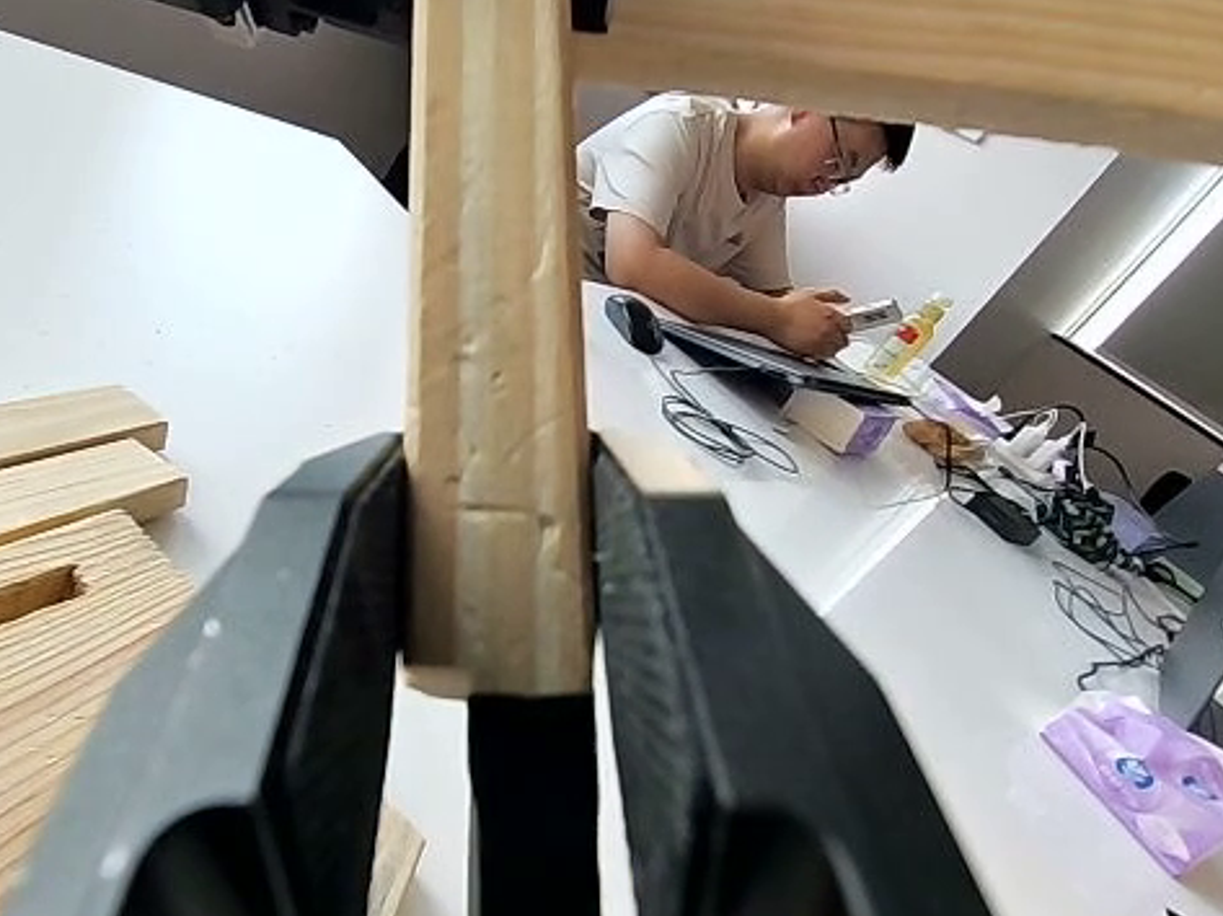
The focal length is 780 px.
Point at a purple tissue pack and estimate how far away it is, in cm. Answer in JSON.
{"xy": [1175, 787], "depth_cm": 55.0}
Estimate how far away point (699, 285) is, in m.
1.10
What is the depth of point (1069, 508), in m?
1.14
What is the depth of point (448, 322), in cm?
10.3
